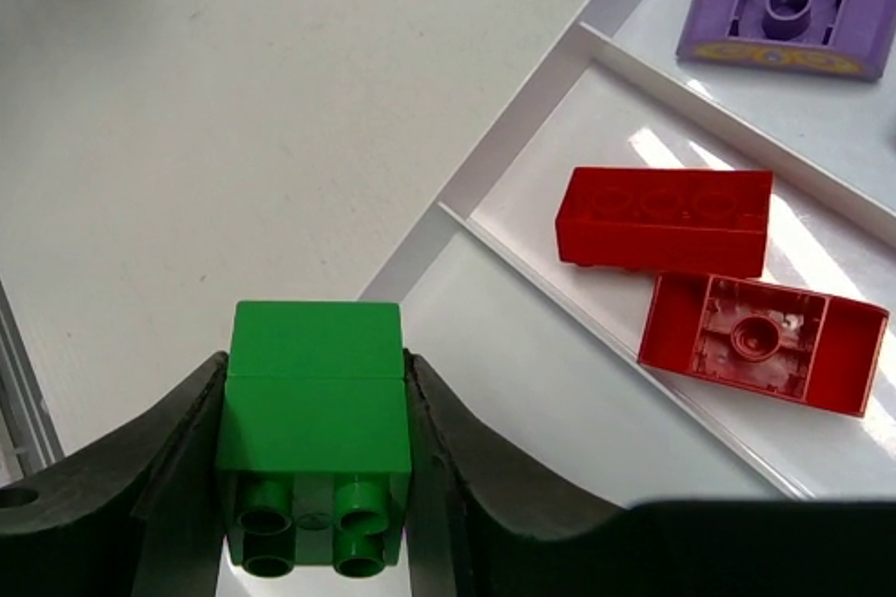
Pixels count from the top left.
the tray @ <610, 98>–the red lego @ <798, 345> distance	116 mm.
the red lego @ <798, 345> span across	31 mm.
the green lego @ <316, 443> z distance from camera	117 mm.
